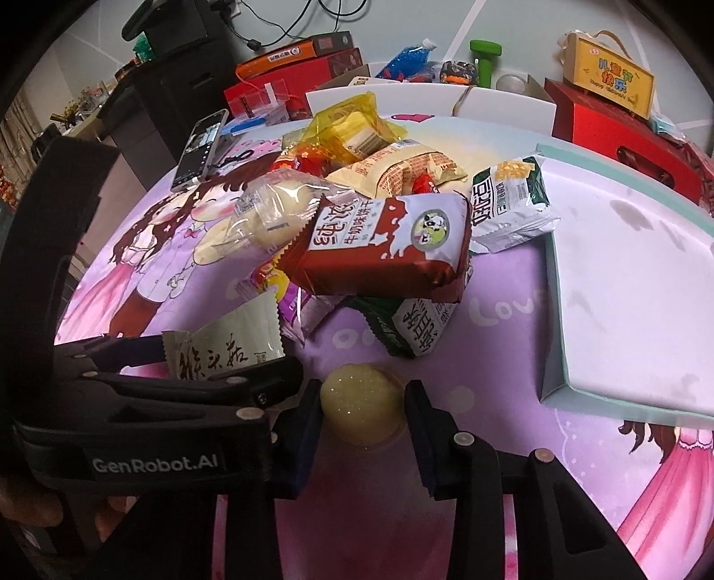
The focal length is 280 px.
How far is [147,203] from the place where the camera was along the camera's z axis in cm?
33.2

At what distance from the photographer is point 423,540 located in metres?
0.089

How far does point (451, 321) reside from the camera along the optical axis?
5.59 inches

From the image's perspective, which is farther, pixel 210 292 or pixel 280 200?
pixel 210 292

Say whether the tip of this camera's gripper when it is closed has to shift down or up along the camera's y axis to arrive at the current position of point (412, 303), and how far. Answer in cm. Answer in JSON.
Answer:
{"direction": "up", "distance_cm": 4.1}

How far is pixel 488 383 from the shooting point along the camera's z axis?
122mm

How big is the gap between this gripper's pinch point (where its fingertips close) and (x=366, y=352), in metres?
0.022

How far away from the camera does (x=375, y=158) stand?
0.168 metres

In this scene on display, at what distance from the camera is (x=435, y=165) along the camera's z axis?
0.183 m

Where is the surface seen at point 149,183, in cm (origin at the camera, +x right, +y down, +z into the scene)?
(-66.3, -41.1, 59.3)

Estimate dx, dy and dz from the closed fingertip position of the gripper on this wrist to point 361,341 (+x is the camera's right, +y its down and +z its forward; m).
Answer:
(-0.001, -0.022, 0.018)

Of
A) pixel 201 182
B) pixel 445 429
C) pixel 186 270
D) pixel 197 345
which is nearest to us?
pixel 445 429

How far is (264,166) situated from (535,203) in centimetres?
29.2

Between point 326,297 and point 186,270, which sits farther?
point 186,270

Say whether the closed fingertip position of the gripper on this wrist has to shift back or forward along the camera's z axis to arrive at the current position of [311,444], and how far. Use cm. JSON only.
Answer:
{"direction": "back", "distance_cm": 4.2}

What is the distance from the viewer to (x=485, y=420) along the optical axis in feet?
0.370

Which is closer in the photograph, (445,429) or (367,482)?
(445,429)

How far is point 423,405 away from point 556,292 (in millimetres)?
88

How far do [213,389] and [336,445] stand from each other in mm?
69

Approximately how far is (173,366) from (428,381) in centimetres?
14.6

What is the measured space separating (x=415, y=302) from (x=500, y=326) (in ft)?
0.192

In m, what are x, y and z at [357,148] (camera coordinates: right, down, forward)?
(-0.003, -0.117, 0.168)

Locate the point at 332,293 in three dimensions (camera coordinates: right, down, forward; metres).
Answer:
(-0.012, -0.009, 0.115)

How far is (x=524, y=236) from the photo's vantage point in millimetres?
137

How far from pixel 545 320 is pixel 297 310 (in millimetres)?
136

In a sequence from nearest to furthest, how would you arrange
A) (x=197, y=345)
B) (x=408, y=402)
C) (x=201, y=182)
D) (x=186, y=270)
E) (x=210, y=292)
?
1. (x=408, y=402)
2. (x=197, y=345)
3. (x=210, y=292)
4. (x=186, y=270)
5. (x=201, y=182)

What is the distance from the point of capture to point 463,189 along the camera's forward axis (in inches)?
7.74
